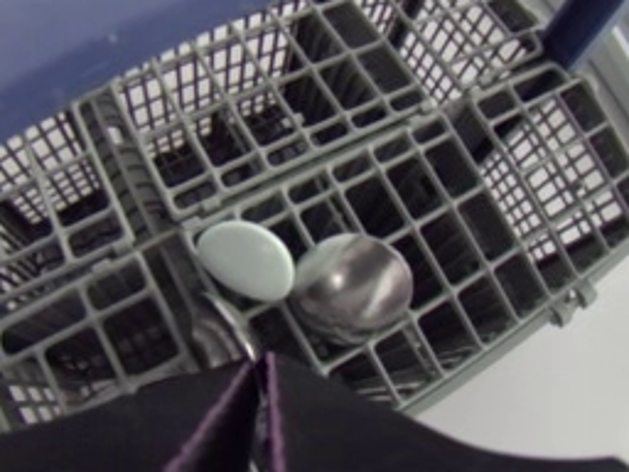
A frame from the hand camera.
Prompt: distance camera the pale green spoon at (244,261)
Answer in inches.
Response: around 4.9 inches

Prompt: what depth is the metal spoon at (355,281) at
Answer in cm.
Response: around 12.9 centimeters

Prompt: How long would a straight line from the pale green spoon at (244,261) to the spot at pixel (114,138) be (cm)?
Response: around 6.0 centimeters

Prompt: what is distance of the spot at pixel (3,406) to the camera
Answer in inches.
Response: around 4.6 inches

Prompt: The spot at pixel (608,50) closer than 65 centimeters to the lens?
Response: yes

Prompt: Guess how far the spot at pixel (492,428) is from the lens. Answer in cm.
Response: around 26.4 centimeters

